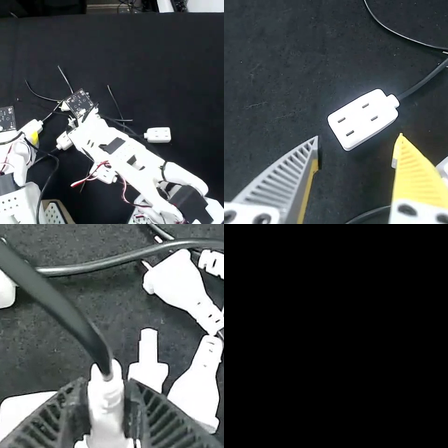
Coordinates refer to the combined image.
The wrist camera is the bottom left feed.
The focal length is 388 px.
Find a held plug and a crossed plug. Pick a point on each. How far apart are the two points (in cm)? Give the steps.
Held plug: pixel (103, 420), depth ≈ 12.1 cm
Crossed plug: pixel (179, 284), depth ≈ 16.2 cm
Difference across the image ≈ 5.6 cm
Depth difference = 16.2 - 12.1 = 4.1 cm
Distance = √(difference across the image² + depth difference²) = √(5.6² + 4.1²) = 6.9 cm
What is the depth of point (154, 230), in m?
0.181
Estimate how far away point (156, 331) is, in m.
0.169
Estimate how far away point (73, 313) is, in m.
0.095
